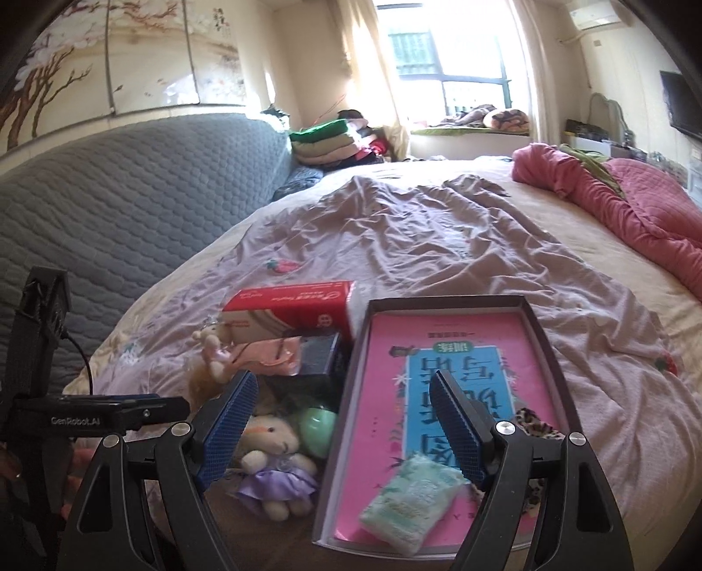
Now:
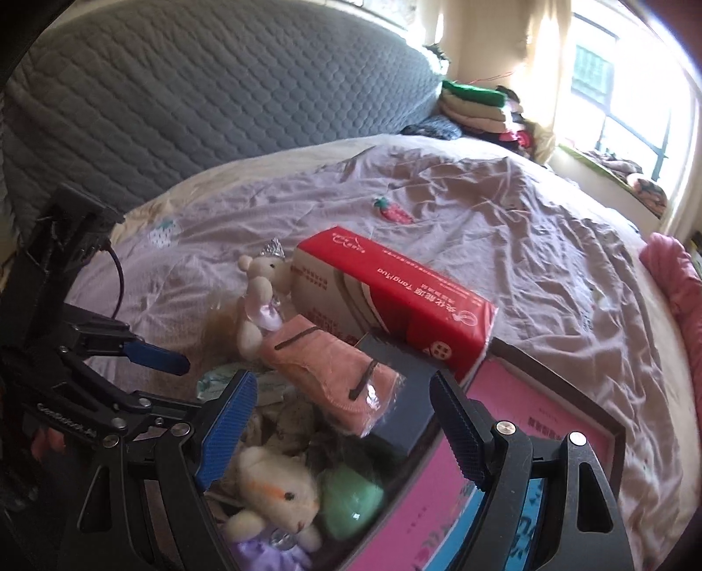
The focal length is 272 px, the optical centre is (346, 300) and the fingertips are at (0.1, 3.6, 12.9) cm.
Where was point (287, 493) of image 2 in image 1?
[269, 428]
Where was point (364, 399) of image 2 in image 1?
[284, 355]
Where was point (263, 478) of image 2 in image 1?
[252, 426]
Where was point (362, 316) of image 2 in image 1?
[276, 329]
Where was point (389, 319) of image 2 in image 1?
[290, 321]
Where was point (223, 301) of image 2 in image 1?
[193, 363]
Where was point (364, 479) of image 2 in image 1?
[318, 409]
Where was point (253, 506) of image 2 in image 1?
[252, 446]
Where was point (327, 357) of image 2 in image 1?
[259, 350]
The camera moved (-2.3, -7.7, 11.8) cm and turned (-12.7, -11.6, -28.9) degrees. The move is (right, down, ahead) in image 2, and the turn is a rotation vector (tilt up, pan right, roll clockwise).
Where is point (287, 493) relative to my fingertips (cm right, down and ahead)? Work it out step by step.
In image 1: (269, 428)
Lens distortion: too large to triangulate
Depth: about 11.8 cm
Right of the camera: about -3.2 cm
Down from the camera: about 10.5 cm
Offset = (right, down, depth) - fingertips = (-3.2, 10.5, 11.8) - (0.1, 3.6, 12.9) = (-3.3, 6.9, -1.1) cm
Is that point where the fingertips would close? no
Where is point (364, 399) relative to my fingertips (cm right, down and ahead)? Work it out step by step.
In image 1: (284, 355)
Lens distortion: small
Corrected for the turn = (284, 355) rotated by (12.7, 11.6, 28.9) degrees = (335, 274)
Parallax in y = 274 - 399 = -125 px
Pixels from centre = 274 - 300 = -26 px
Depth = (focal length * move down - pixels from centre * move ahead) / parallax = (272 * (-7.7) - (-26) * 11.8) / (-125) = (-2094.4 - (-306.8)) / (-125) = -1787.6 / (-125) = 14.3 cm
Right of the camera: about 1.0 cm
Down from the camera: about 5.4 cm
Offset = (right, down, depth) - fingertips = (1.0, 5.4, 14.3) - (0.1, 3.6, 12.9) = (0.9, 1.8, 1.4) cm
Is that point where the fingertips would close? no
